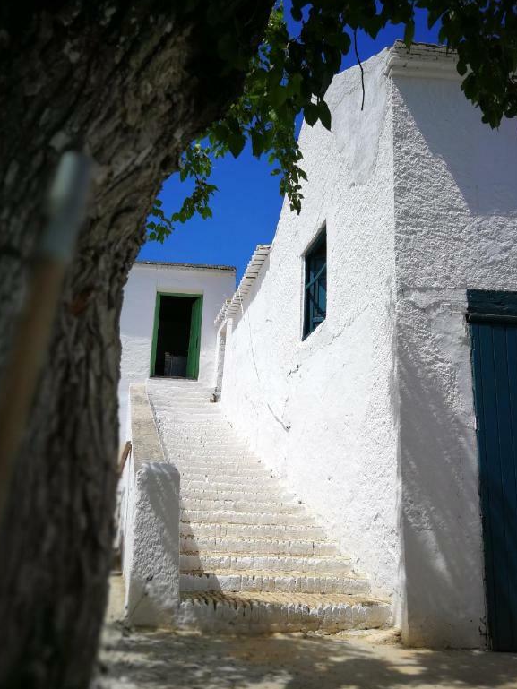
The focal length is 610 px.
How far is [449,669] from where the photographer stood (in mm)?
3835

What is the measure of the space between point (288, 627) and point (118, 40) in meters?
4.12

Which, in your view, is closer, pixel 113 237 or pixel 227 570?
pixel 113 237

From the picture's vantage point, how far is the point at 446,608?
4408 mm

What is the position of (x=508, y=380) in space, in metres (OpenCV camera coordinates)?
(2.00, 0.29, 4.86)

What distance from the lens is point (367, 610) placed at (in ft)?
15.0

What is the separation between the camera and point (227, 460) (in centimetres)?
856

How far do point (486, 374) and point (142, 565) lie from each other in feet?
9.88

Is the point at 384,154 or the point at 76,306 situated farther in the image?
the point at 384,154

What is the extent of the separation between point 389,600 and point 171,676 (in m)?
1.98

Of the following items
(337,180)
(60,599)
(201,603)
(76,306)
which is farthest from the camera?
(337,180)

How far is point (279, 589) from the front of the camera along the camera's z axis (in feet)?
16.2

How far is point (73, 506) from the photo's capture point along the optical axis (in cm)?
128

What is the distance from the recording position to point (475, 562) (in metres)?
4.49

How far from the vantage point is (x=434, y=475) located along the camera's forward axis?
15.2 ft

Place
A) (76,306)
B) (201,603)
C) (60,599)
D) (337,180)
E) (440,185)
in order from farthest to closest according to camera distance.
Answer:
(337,180), (440,185), (201,603), (76,306), (60,599)

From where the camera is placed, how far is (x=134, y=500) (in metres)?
4.75

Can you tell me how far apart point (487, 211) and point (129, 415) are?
6.07 metres

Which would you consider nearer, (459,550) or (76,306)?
(76,306)

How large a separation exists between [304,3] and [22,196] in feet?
7.20

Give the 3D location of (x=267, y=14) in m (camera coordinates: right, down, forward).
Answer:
(0.03, -1.24, 2.29)

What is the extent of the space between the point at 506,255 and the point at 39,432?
15.7ft

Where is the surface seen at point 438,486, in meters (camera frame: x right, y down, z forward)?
(1.36, 1.08, 4.62)
